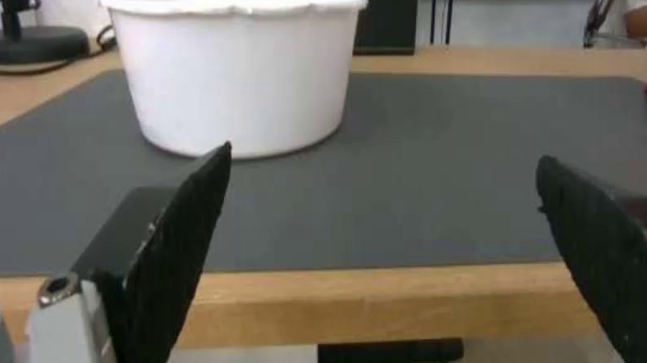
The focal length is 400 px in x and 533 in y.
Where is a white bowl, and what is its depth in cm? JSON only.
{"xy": [244, 70], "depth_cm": 29.4}
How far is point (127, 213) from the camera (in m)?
0.09
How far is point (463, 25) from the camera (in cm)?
303.0
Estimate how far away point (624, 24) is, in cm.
188.7
